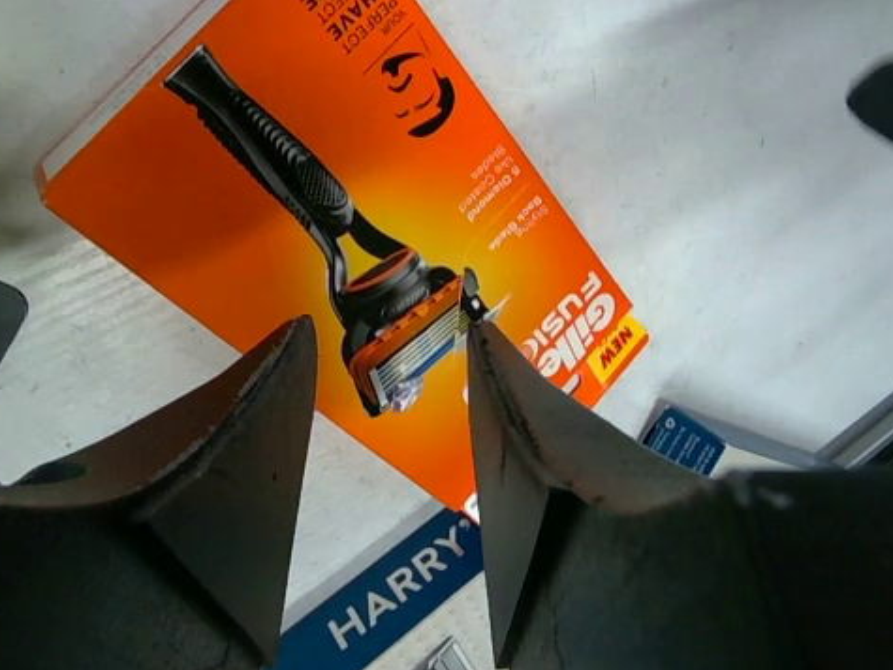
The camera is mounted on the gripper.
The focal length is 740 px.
If you were moving the orange pack at (299, 159) instead, would you move it right or left, as the camera sees it, to put it dead centre?

right

Which side of the image, right or left, is farther from the orange pack at (299, 159)?

right

